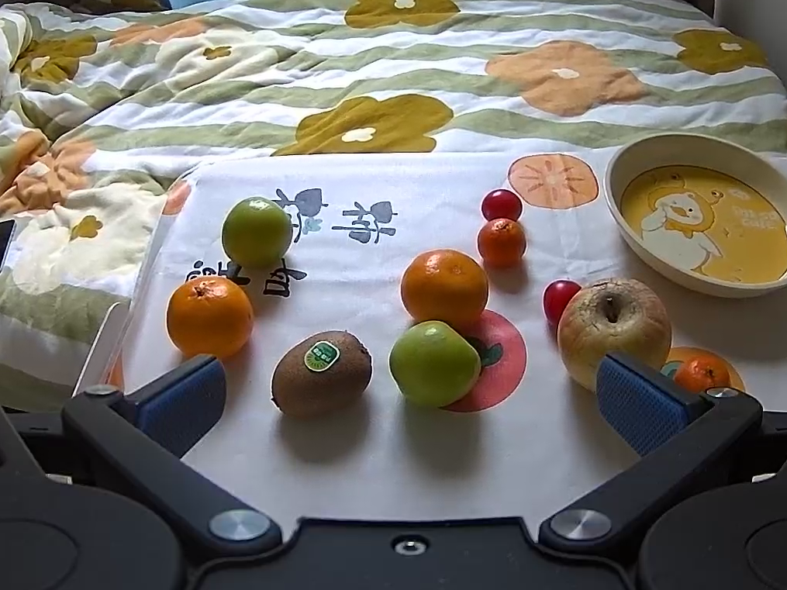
Question: width check, the green apple at pixel 435,367 vs 30 millimeters: is it wider
Reply YES or NO.
Answer: YES

Question: Distance of the kiwi from the lens? Report lengths in millimetres. Roughly is fine. Digits only.
Answer: 333

Question: gripper aperture needed for the kiwi? Report lengths in millimetres. Roughly is fine. Digits only.
Answer: 64

Question: How far back from the lens is the green apple at pixel 435,367? Report lengths in millimetres. Roughly is fine. Digits only.
Answer: 326

Question: What's the straight distance from the green apple at pixel 435,367 over to the flowered quilt at pixel 60,122? Report lengths in millimetres. Roughly is fine. Digits only.
Answer: 1024

Question: Range to the flowered quilt? Report lengths in millimetres. Roughly is fine. Digits only.
Answer: 997

